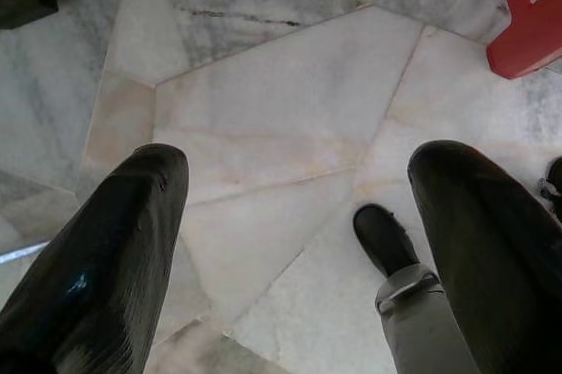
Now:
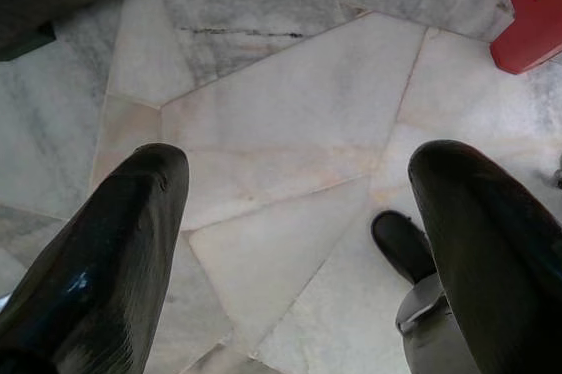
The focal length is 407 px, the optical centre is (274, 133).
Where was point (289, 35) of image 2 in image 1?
[286, 23]
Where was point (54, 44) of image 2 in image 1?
[56, 15]
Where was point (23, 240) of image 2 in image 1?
[16, 205]
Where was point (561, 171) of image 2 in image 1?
[545, 180]
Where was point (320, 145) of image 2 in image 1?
[308, 135]
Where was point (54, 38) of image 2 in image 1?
[56, 9]
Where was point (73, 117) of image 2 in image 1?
[70, 89]
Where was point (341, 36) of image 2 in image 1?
[338, 28]
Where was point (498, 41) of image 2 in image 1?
[494, 44]
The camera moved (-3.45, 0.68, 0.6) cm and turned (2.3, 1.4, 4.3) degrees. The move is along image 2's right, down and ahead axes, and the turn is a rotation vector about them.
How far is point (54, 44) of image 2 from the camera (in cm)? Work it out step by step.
In image 1: (56, 15)
Lens distortion: small
With the camera's turn undone = (56, 15) rotated by (-2.3, -1.4, -4.3) degrees = (38, 48)
Shift in x = 38 - 54 = -16 px
Pixels from centre = 38 - 274 = -236 px
Depth = (focal length * move right - pixels from centre * move ahead) / shift = (407 * (-3.45) - (-236) * 0.6) / (-16) = (-1404.15 - (-141.6)) / (-16) = -1262.55 / (-16) = 78.9 cm
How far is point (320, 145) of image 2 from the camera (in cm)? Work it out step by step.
In image 1: (308, 135)
Lens distortion: small
With the camera's turn undone = (308, 135) rotated by (-2.3, -1.4, -4.3) degrees = (299, 149)
Shift in x = 299 - 320 = -21 px
Pixels from centre = 299 - 274 = 25 px
Depth = (focal length * move right - pixels from centre * move ahead) / shift = (407 * (-3.45) - 25 * 0.6) / (-21) = (-1404.15 - 15) / (-21) = -1419.15 / (-21) = 67.6 cm
